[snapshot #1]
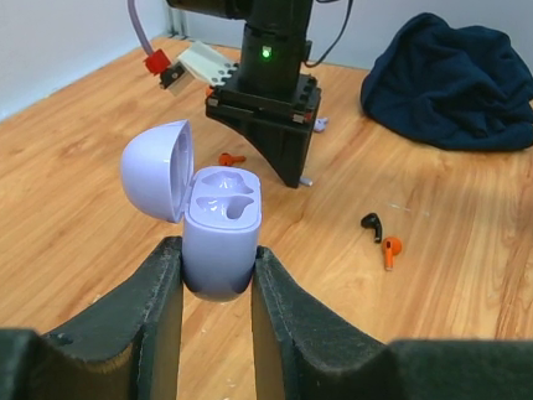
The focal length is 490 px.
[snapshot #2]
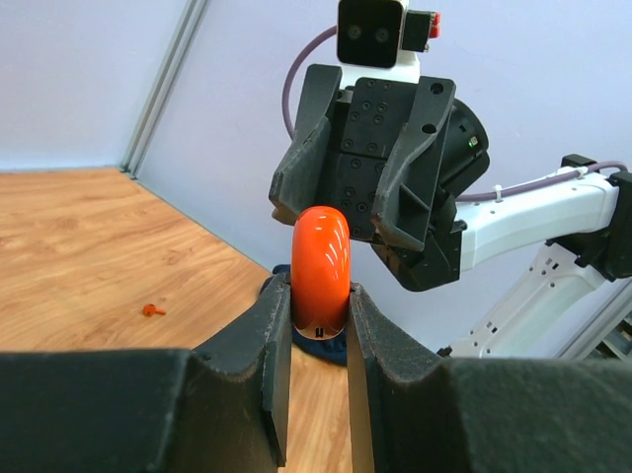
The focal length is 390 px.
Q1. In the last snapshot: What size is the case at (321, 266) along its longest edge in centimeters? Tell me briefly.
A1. Around 4.5 cm, longest side.

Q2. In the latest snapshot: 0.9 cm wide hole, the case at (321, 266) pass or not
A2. No.

